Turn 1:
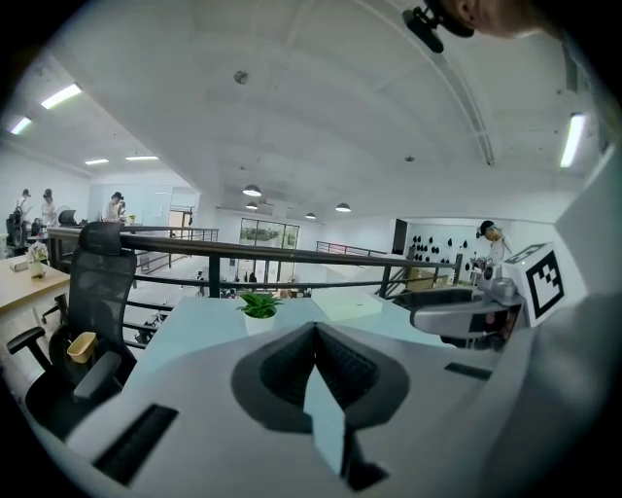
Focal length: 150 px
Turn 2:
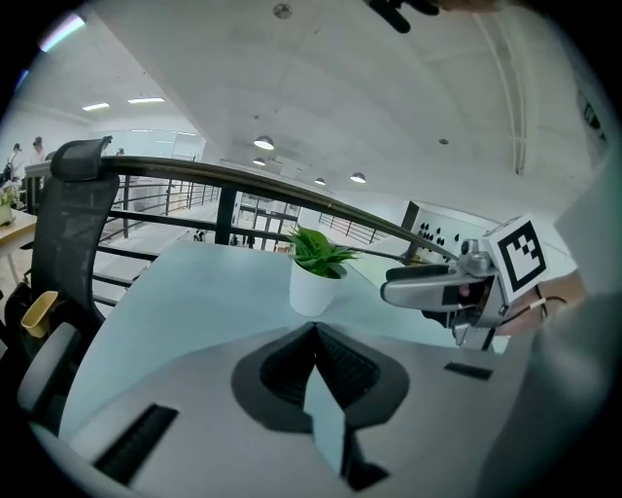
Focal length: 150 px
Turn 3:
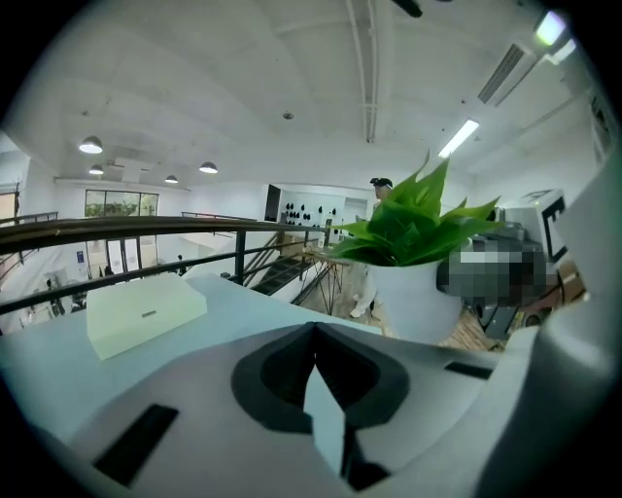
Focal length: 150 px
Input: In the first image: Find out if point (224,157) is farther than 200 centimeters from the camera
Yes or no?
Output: yes
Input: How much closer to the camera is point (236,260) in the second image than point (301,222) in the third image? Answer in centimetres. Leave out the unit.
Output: 548
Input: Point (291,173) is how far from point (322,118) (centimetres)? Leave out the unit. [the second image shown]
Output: 315
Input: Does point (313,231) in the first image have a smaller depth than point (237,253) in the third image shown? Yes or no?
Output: no
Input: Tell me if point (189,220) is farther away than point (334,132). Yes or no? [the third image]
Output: no
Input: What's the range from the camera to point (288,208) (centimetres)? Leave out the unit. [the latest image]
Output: 596
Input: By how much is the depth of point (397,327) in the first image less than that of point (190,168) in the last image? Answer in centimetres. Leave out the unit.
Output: 413
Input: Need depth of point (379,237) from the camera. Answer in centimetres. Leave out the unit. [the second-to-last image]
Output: 507
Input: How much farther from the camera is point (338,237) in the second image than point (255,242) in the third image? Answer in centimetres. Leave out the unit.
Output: 371
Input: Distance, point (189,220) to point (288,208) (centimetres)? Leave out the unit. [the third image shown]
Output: 563
